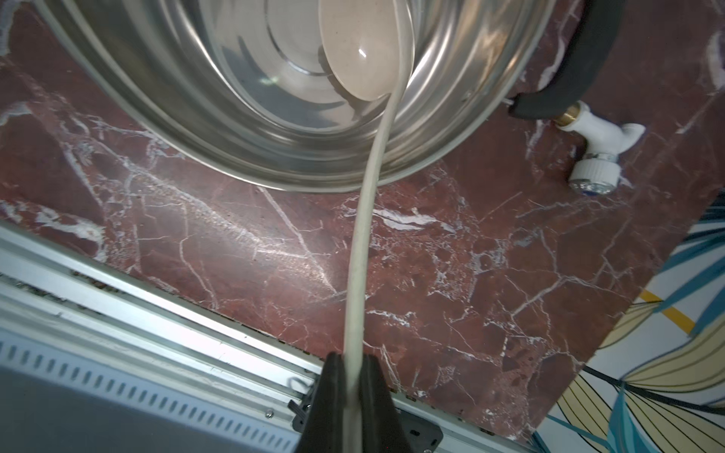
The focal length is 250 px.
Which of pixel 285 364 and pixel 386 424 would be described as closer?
pixel 386 424

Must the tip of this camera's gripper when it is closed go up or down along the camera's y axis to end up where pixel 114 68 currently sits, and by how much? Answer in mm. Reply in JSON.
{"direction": "up", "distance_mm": 119}

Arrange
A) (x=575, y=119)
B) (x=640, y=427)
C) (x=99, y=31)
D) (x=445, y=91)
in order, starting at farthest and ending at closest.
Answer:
1. (x=640, y=427)
2. (x=575, y=119)
3. (x=445, y=91)
4. (x=99, y=31)

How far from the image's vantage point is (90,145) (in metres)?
0.222

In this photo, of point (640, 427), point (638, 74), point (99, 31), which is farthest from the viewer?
point (640, 427)

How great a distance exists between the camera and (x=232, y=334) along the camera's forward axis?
280 mm

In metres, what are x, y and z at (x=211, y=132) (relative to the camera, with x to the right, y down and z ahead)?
(-0.085, -0.050, 0.151)

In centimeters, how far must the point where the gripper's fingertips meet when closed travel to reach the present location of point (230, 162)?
11.3

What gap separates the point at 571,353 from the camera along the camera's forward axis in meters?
0.364

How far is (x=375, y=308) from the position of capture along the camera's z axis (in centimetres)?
30.0

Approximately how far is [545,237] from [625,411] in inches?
11.35

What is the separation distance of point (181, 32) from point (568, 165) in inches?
15.61

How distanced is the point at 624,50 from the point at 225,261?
1.549 ft

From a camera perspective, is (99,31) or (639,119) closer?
(99,31)

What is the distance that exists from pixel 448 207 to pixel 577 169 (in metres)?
0.147

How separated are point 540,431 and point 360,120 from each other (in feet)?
1.877

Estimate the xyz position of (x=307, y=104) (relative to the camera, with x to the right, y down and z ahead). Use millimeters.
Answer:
(-45, -104, 238)

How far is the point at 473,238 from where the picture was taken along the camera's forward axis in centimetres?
29.8

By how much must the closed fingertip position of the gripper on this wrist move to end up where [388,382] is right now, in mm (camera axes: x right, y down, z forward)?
(41, 141, 232)

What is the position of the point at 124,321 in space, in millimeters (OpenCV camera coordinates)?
(-238, 94, 260)

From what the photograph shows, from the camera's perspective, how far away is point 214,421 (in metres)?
0.300

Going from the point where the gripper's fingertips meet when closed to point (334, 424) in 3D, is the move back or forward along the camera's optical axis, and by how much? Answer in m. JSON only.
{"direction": "back", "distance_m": 0.032}

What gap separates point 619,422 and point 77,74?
2.419 feet

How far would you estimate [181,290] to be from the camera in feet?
0.859

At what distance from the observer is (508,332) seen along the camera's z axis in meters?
0.338

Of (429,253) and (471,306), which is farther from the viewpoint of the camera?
(471,306)

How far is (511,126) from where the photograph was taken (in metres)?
0.273
